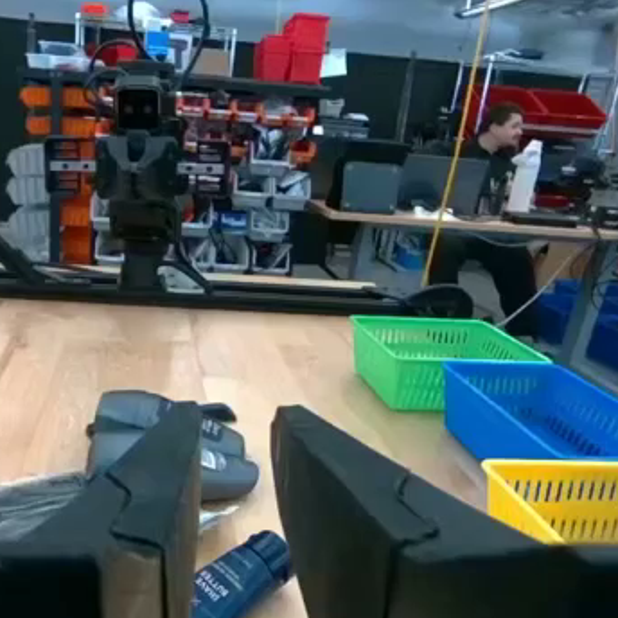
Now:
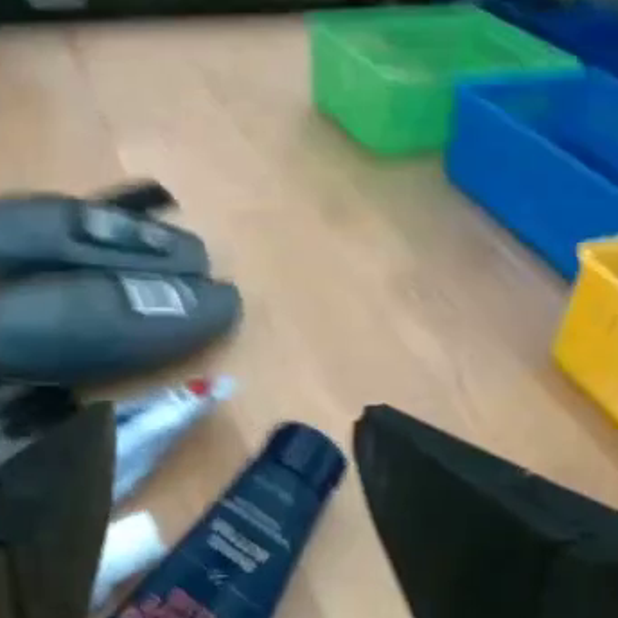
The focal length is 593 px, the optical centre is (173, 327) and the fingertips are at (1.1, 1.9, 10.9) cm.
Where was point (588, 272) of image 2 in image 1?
[491, 479]
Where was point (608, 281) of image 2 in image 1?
[501, 486]
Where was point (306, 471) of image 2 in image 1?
[267, 557]
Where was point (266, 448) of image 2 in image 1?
[246, 541]
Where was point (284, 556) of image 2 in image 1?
[241, 599]
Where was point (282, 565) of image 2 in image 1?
[239, 604]
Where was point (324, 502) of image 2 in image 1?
[276, 584]
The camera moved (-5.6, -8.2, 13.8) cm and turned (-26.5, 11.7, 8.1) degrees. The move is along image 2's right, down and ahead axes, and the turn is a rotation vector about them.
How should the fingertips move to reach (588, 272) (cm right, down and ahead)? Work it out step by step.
Same point in image 1: (491, 479)
Lens distortion: small
Without the rotation = (491, 479) rotated by (26.5, -11.7, -8.1) degrees = (347, 164)
Disparity in x = 347 − 588 = -241 px
Pixels from centre = 347 − 173 = 174 px
Depth = (focal length × move right − pixels from centre × move ahead) ÷ disparity = (593 × (-5.6) − 174 × 13.8) ÷ (-241) = (-3320.8 − 2401.2) ÷ (-241) = -5722 ÷ (-241) = 23.7 cm
Right of the camera ≈ 16.8 cm
Down from the camera ≈ -2.3 cm
From the fingertips = (right, down, depth) − fingertips = (16.8, -2.3, 23.7) − (1.1, 1.9, 10.9) = (15.7, -4.2, 12.8) cm
Between the fingers? no
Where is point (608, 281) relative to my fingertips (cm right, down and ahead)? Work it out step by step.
Same point in image 1: (501, 486)
Lens distortion: small
Without the rotation = (501, 486) rotated by (26.5, -11.7, -8.1) degrees = (355, 169)
Disparity in x = 355 − 608 = -253 px
Pixels from centre = 355 − 173 = 182 px
Depth = (focal length × move right − pixels from centre × move ahead) ÷ disparity = (593 × (-5.6) − 182 × 13.8) ÷ (-253) = (-3320.8 − 2511.6) ÷ (-253) = -5832.4 ÷ (-253) = 23.1 cm
Right of the camera ≈ 17.2 cm
Down from the camera ≈ -1.8 cm
From the fingertips = (right, down, depth) − fingertips = (17.2, -1.8, 23.1) − (1.1, 1.9, 10.9) = (16.1, -3.7, 12.2) cm
Between the fingers? no
